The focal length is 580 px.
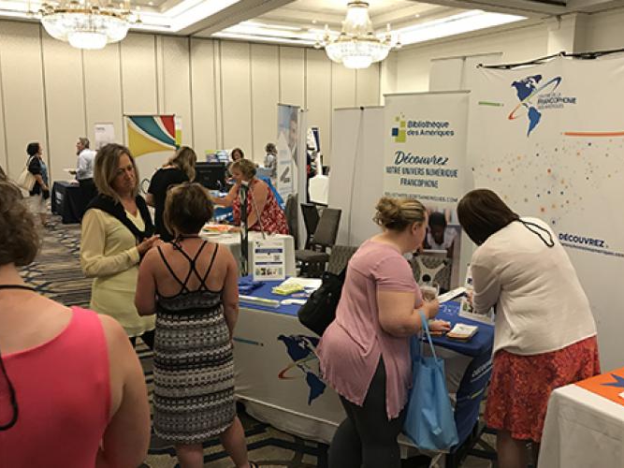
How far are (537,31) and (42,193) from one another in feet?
30.3

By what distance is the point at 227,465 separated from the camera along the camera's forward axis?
2.91 metres

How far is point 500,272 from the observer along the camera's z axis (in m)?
2.31

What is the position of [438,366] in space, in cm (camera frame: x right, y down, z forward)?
(49, 51, 225)

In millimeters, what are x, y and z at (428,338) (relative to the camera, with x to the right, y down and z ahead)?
(449, 400, 2219)

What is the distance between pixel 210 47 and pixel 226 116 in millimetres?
1510

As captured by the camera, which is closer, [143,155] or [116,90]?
[143,155]

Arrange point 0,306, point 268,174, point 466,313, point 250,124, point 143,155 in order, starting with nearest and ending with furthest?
point 0,306 < point 466,313 < point 143,155 < point 268,174 < point 250,124

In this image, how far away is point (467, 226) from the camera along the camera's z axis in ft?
8.04

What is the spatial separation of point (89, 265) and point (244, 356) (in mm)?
986

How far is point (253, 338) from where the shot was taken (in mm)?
3202

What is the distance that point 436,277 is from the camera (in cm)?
373

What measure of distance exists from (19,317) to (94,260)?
2020mm

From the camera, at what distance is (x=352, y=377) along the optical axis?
2.19m

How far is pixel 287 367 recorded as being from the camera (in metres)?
3.10

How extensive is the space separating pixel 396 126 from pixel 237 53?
8.90 m

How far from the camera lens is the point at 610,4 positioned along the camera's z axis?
8.43m

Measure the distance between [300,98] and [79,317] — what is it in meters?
13.3

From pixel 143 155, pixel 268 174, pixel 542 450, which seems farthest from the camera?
pixel 268 174

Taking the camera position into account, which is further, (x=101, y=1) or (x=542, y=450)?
(x=101, y=1)

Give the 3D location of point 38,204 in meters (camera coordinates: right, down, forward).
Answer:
(-4.46, -0.48, 9.56)

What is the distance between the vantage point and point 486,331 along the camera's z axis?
109 inches

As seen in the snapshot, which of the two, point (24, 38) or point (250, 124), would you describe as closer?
point (24, 38)
